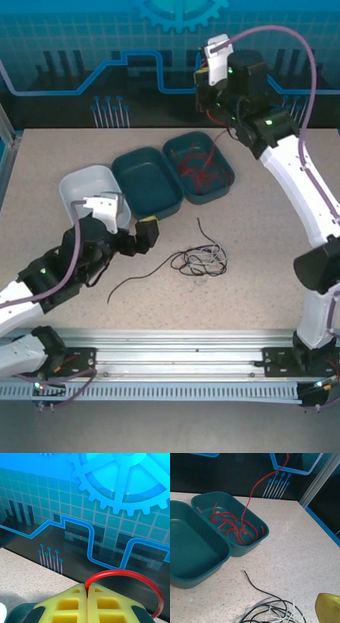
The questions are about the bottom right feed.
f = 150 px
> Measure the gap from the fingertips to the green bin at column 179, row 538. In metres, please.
0.373 m
